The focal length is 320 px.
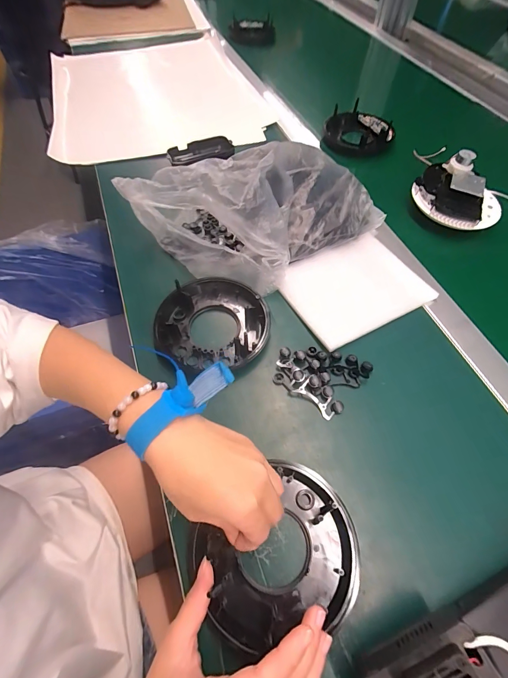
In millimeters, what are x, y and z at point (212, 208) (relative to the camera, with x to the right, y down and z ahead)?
(-47, -150, 370)

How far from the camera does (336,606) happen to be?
0.790 feet

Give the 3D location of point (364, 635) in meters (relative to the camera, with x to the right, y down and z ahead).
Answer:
(0.083, 0.220, 0.241)

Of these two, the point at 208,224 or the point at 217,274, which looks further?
the point at 208,224

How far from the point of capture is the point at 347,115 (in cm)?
61.4

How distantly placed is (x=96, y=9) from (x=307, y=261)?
3.488ft

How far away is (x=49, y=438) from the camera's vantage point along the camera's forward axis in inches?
21.77

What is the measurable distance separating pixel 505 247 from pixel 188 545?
0.649m

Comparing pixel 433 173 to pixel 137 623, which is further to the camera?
pixel 433 173

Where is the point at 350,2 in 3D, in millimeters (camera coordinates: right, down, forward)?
(276, -956, 914)

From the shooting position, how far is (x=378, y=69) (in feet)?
3.022

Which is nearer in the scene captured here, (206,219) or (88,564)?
(88,564)

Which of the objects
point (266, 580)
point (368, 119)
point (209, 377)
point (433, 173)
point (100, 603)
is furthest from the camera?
point (368, 119)

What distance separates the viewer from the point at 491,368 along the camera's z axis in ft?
1.174

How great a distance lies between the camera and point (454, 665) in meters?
0.181

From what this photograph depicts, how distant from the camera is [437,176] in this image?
470mm

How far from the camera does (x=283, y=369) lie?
0.353 meters

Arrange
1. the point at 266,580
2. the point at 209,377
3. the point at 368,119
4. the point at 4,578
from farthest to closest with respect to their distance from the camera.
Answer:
1. the point at 368,119
2. the point at 4,578
3. the point at 266,580
4. the point at 209,377

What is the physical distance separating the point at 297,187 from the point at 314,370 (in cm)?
24.6

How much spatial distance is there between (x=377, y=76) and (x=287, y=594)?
122.8cm

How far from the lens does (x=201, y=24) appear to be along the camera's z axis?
2.679ft

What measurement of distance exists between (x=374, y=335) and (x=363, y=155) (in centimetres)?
40.0

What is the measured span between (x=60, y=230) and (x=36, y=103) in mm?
1797
